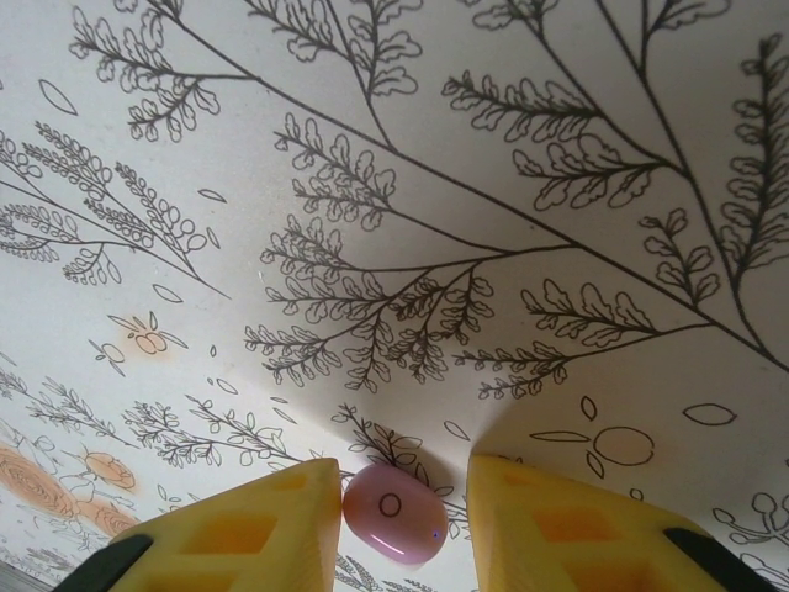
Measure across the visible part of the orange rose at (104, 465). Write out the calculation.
True size ≈ 1.6 cm
Edge pixels: (89, 454), (132, 486)
Apparent size = √((132 − 89)² + (486 − 454)²) = 54 px
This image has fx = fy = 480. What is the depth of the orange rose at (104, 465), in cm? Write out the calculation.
Depth = focal length × true size ÷ apparent size = 480 × 1.6 ÷ 54 = 14.2 cm
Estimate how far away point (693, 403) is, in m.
0.069
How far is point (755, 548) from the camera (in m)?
0.080
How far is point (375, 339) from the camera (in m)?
0.082
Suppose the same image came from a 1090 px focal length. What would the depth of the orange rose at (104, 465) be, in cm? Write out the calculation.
Depth = focal length × true size ÷ apparent size = 1090 × 1.6 ÷ 54 = 32.3 cm
